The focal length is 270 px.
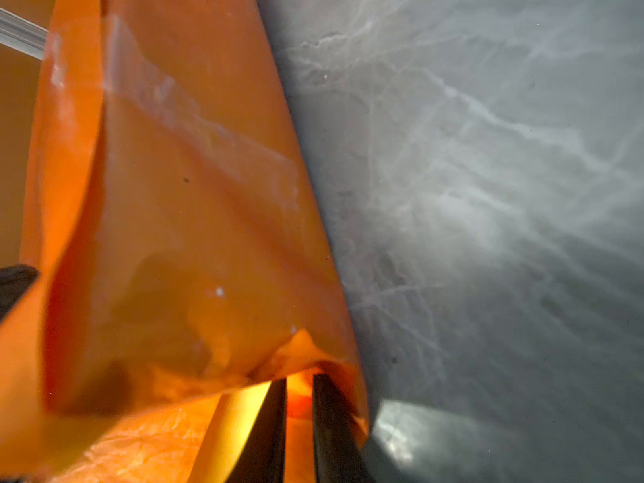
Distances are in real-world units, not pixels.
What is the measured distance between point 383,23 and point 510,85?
4.9 centimetres

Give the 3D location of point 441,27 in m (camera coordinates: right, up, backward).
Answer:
(0.035, 0.059, -0.082)

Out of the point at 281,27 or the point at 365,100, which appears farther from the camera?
the point at 281,27

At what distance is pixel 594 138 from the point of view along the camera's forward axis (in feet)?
0.201

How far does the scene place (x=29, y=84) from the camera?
0.487 metres

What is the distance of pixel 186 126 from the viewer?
0.071 metres

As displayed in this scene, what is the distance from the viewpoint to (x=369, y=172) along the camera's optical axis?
0.307ft

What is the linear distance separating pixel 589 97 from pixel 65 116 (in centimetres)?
11.6

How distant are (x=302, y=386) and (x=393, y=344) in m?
0.037

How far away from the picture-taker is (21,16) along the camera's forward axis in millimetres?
456

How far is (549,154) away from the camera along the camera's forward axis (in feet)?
0.214

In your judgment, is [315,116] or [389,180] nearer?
[389,180]

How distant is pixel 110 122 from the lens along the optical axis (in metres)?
0.055

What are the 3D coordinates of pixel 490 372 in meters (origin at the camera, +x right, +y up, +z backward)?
(0.040, -0.029, -0.070)

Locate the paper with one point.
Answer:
[179,209]

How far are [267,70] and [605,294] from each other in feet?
0.384

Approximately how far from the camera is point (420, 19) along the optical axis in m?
0.086

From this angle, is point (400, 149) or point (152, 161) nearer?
point (152, 161)
